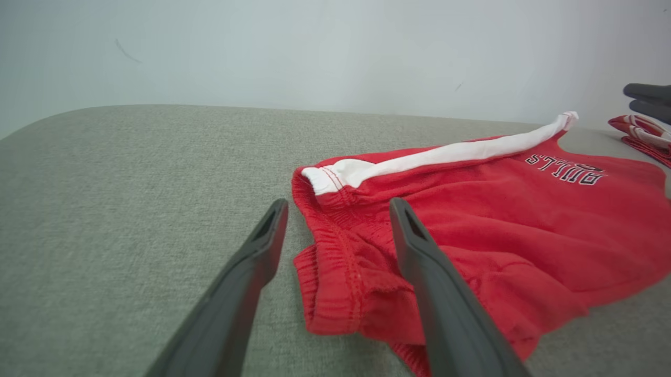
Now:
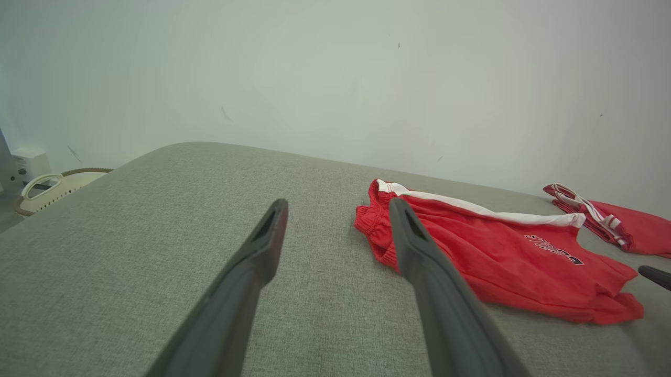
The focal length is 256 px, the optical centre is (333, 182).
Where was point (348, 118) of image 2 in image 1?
[324, 33]
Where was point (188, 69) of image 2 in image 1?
out of view
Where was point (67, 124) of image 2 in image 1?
out of view
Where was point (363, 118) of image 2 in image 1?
[346, 31]
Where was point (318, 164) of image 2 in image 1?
[290, 123]
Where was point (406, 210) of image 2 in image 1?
on the gripper
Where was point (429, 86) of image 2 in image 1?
out of view
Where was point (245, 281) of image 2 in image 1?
on the gripper
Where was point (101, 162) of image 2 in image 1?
out of view
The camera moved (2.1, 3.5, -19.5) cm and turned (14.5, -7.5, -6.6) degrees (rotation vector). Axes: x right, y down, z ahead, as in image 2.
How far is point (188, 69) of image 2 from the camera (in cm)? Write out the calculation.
Same point in image 1: out of view, so can't triangulate
Depth by eye ≈ 56.8 cm
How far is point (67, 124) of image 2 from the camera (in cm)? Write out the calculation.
Same point in image 1: out of view, so can't triangulate
Depth by eye ≈ 62.3 cm
